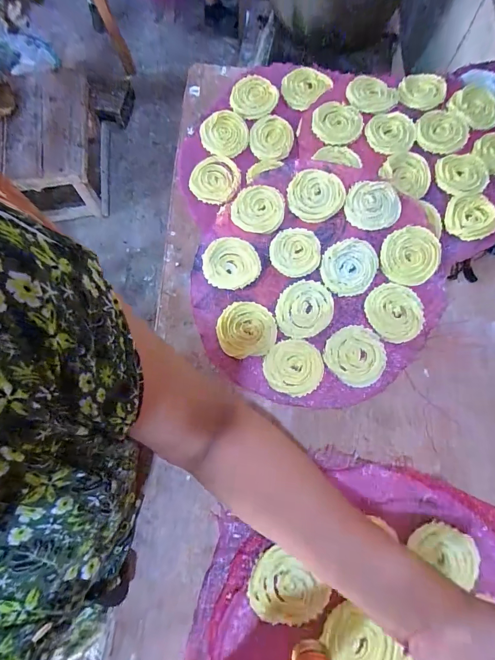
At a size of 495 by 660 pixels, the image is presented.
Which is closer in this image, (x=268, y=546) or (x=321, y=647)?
(x=321, y=647)

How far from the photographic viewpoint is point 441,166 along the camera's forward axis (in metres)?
0.53

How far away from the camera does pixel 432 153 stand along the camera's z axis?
55.7cm

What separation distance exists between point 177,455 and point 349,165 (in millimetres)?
472

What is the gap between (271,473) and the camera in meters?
0.31

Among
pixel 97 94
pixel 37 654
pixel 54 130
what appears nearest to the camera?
pixel 37 654

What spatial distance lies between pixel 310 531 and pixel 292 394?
0.18 meters

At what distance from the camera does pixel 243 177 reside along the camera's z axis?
53.8 centimetres

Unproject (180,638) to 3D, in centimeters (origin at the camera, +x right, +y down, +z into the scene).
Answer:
(-7.2, 33.2, 38.9)

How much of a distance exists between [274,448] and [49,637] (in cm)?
21.0

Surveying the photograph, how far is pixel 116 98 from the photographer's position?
5.506 ft

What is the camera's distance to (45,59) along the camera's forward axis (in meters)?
1.67

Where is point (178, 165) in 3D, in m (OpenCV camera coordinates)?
(-0.107, -0.254, 0.558)

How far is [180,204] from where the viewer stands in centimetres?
54.3

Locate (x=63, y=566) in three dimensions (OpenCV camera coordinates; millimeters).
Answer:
(-127, 163, 250)

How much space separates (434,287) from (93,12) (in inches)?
71.95

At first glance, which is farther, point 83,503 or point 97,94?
point 97,94

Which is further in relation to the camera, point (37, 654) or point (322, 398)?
point (322, 398)

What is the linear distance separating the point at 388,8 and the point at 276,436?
1.69 meters

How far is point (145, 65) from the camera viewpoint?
1714 mm

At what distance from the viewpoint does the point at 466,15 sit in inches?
41.74

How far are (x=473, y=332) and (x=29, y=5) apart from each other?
7.036 feet

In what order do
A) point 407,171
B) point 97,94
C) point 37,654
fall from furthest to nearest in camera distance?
point 97,94, point 407,171, point 37,654
